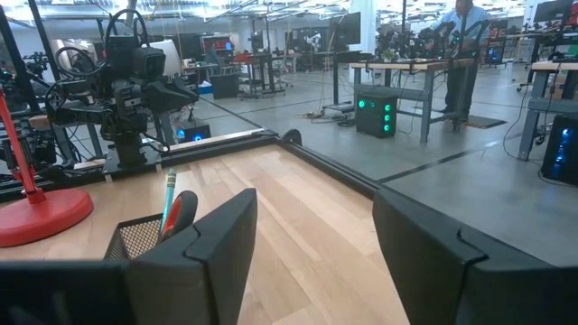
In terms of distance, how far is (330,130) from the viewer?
13.514 feet

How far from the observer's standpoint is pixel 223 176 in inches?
25.37

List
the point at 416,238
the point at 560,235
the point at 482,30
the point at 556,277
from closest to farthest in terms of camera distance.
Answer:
the point at 556,277, the point at 416,238, the point at 560,235, the point at 482,30

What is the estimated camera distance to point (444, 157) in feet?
9.625

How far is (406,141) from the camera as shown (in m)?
3.469

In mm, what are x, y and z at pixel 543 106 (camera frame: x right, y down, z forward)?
(2171, -480, 2475)

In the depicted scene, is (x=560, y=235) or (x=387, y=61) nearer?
(x=560, y=235)

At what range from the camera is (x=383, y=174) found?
267.0 centimetres

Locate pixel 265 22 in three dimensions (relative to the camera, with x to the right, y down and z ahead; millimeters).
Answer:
(-393, -2404, 5012)

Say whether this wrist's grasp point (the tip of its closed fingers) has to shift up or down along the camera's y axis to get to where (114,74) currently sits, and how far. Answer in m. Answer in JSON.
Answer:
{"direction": "up", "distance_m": 0.195}

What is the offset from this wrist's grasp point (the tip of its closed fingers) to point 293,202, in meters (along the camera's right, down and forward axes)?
(0.000, 0.051, 0.401)

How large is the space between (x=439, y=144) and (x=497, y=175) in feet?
2.749

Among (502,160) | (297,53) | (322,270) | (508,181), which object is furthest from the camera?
(297,53)

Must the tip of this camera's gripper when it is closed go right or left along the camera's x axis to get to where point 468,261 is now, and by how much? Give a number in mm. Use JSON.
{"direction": "right", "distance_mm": 27}

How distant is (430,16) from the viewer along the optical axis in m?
3.973

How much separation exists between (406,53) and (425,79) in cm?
44.8

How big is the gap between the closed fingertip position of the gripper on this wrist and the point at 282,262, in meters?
0.280

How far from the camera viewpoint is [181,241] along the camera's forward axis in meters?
0.067

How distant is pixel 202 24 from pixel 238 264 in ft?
17.933

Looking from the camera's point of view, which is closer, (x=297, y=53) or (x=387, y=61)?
(x=387, y=61)

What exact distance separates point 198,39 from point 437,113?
151.85 inches

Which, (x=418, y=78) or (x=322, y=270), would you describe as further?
(x=418, y=78)

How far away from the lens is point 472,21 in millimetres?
3410

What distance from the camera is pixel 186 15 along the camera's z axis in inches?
185.12

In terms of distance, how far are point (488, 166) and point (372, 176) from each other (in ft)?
3.565

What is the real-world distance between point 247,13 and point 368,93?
2709mm

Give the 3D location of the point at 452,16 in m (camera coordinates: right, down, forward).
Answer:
(1.935, -1.721, 3.434)
